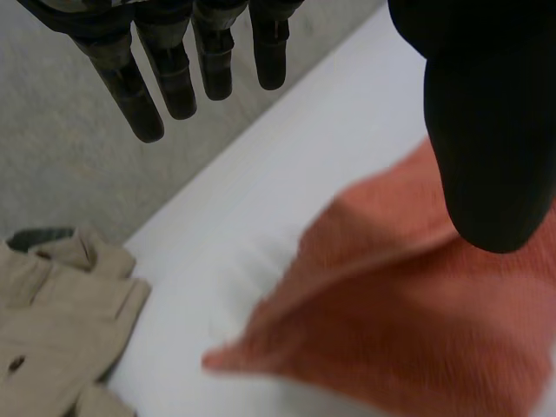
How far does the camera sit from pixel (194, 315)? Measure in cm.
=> 32.6 cm.
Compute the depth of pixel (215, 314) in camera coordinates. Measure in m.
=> 0.308 m.
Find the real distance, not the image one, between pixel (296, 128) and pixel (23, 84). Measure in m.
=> 0.424 m.
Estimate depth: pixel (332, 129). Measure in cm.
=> 44.1 cm.
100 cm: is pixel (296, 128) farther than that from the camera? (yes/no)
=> No.
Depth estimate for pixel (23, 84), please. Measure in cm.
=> 51.8 cm.
